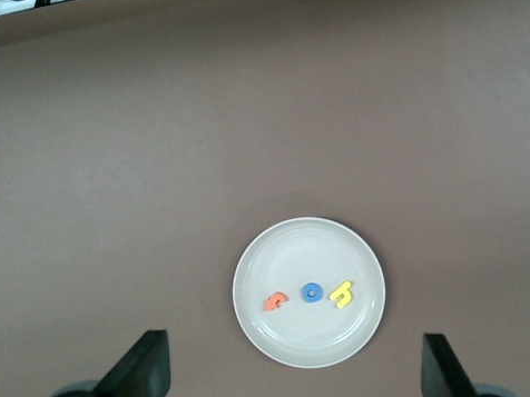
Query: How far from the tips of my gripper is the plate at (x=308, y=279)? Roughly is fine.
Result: 0.42 m
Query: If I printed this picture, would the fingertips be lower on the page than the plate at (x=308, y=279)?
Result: yes
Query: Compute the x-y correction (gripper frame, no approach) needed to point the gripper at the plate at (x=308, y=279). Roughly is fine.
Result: left: 0.01 m / down: 0.11 m
